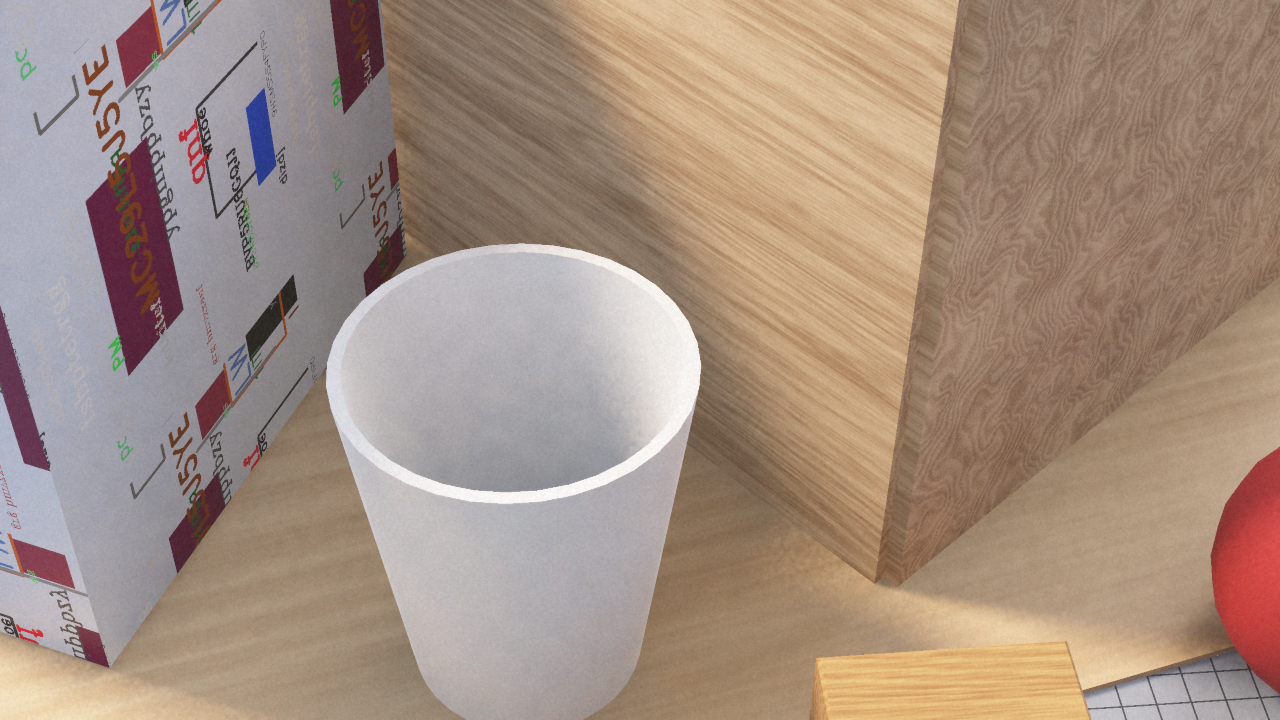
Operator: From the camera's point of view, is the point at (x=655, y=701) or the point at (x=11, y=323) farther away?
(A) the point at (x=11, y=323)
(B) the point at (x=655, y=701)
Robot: (B)
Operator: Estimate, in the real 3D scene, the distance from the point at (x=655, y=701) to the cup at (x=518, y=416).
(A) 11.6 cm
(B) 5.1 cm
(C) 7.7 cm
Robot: (C)
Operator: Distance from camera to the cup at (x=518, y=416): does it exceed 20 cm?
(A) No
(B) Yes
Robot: (B)
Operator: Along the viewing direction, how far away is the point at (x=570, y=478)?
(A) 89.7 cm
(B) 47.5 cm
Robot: (B)
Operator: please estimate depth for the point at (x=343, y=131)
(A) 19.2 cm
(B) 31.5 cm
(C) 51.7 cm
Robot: (C)
